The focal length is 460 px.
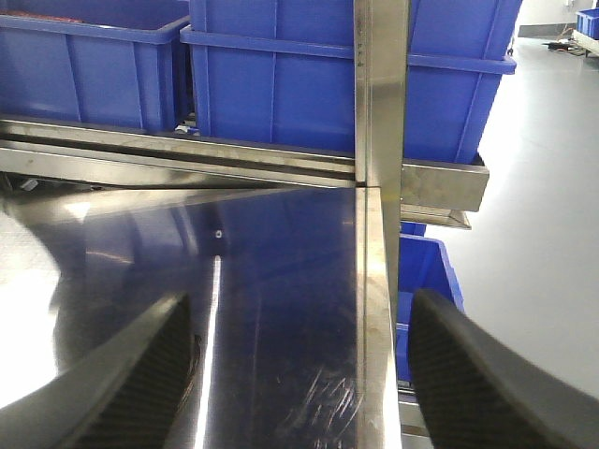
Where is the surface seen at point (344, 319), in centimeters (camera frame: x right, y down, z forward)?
(4.4, 10.7, 44.2)

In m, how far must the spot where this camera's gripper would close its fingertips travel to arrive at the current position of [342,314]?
0.34

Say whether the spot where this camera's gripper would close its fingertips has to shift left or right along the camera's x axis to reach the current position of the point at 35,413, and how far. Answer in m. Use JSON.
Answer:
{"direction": "left", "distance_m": 0.038}

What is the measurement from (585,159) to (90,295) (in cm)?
267.1

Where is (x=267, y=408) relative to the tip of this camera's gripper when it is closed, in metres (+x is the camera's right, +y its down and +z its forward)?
(-0.025, 0.127, 0.242)

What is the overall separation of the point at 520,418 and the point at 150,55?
706mm

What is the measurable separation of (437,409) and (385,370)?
30.6cm

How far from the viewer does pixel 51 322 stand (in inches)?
18.04

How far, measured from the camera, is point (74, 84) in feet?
2.34

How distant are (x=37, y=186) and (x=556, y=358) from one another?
1429mm

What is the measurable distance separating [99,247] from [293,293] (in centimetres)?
26.0

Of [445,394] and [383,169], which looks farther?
[383,169]

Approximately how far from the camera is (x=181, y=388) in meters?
0.11

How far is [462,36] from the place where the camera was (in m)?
0.65

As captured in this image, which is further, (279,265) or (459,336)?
(279,265)

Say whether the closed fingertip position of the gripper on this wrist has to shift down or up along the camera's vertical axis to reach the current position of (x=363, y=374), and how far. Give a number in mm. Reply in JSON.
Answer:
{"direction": "down", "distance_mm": 109}

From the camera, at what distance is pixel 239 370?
1.297 feet

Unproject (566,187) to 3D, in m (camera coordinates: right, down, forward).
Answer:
(1.284, -0.098, 2.241)

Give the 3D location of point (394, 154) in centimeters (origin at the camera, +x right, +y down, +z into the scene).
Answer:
(13.1, -7.4, 63.9)

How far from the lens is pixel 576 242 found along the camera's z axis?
186.5 centimetres

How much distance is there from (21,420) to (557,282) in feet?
6.18

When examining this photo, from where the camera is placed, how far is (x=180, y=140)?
72.2cm

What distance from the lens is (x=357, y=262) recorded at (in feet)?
1.70

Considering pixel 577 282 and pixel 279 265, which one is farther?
pixel 577 282

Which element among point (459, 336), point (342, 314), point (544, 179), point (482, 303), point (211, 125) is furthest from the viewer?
point (544, 179)

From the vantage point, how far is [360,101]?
61.2cm

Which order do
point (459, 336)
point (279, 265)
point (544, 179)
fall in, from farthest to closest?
1. point (544, 179)
2. point (279, 265)
3. point (459, 336)
